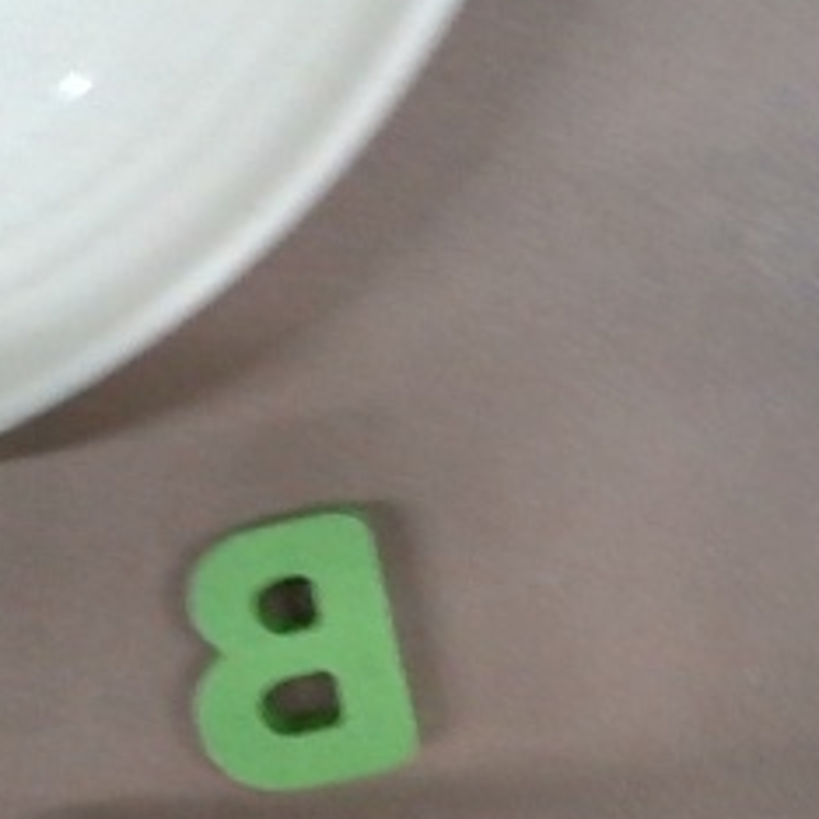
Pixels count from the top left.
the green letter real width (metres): 0.023
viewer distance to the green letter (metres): 0.165
